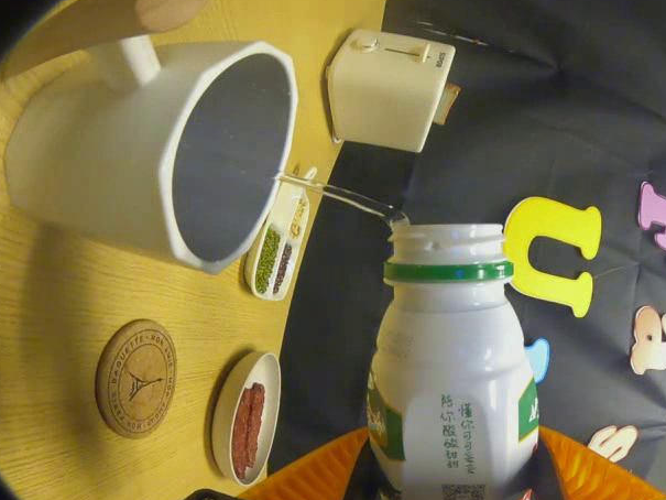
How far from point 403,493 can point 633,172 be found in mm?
1234

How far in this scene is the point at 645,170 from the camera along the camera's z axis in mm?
831

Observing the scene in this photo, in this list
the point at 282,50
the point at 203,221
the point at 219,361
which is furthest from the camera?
the point at 219,361

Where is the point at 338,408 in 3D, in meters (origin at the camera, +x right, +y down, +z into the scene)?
(-0.009, 0.400, 0.745)

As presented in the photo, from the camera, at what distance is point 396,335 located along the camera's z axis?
0.328 ft

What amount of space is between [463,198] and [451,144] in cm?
17.3

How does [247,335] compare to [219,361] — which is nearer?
[219,361]

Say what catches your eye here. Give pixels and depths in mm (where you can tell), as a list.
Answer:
- bottle (452, 406): 84 mm
- cup (109, 153)
- coaster (135, 379)
- tabletop (43, 318)
- small dish (247, 417): 409 mm
- thin clear stream (335, 194)

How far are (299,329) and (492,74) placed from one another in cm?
96.4

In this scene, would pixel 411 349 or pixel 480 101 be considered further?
pixel 480 101

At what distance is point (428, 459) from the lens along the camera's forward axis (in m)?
0.087

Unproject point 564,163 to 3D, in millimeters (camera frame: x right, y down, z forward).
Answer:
(623, -305, 843)

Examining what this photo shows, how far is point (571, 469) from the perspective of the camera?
0.072 m

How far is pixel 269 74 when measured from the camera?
0.125m

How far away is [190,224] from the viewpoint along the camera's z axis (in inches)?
4.69

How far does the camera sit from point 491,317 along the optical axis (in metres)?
0.091

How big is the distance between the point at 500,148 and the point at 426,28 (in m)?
0.495

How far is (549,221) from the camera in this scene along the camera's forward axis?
817mm
